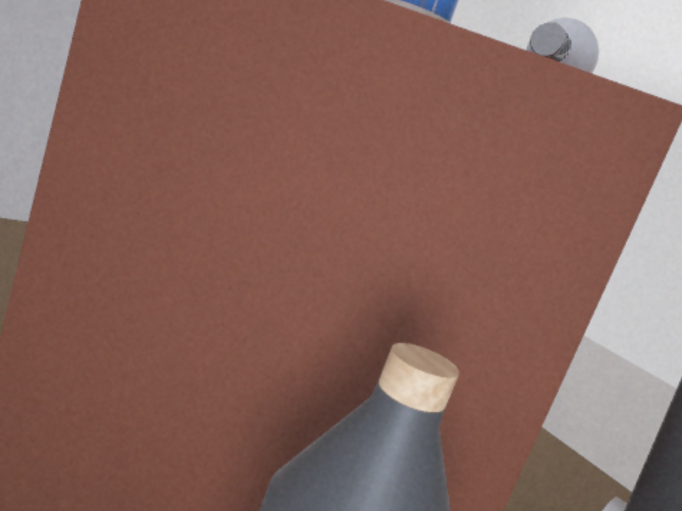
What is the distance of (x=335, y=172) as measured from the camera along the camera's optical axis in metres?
0.422

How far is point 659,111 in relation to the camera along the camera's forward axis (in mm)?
390

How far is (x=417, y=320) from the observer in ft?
1.416

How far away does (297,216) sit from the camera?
43.0cm

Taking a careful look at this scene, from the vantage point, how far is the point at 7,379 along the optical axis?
479 mm

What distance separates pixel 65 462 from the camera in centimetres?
48.5

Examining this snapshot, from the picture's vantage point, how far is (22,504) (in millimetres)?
496

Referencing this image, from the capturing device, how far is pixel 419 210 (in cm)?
41.9

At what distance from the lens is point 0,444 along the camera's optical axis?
0.490 metres

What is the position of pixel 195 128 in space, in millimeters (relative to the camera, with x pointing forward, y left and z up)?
(429, 87, 76)

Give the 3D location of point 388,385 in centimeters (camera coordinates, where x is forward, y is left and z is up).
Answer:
(29.1, -2.0, -5.3)

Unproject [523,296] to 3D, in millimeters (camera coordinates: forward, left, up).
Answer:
(420, -108, -24)

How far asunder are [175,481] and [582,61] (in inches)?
16.88
